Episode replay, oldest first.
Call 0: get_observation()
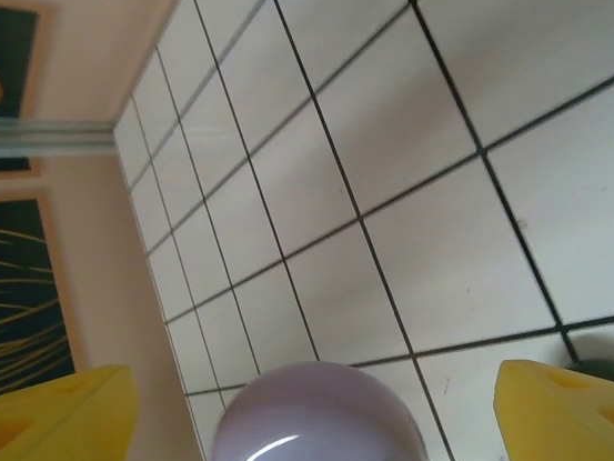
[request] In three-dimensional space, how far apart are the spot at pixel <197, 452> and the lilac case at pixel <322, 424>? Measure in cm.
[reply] 61.9cm.
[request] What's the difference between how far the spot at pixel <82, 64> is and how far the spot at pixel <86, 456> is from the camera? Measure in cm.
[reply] 48.2cm.
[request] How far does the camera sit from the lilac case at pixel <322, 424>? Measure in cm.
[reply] 9.0cm.
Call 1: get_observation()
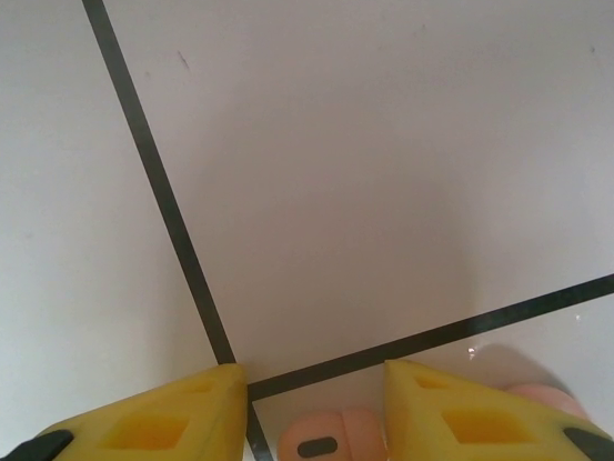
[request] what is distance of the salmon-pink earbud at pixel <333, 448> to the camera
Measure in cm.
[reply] 8.4cm.
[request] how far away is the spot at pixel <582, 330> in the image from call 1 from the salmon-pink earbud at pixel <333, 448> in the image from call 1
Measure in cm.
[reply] 5.6cm.
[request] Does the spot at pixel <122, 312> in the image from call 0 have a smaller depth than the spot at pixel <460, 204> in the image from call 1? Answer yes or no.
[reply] No.
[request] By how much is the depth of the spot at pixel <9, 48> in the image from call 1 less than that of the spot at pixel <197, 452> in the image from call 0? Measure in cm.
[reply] 53.5cm.
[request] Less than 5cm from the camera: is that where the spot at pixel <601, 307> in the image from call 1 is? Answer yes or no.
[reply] No.
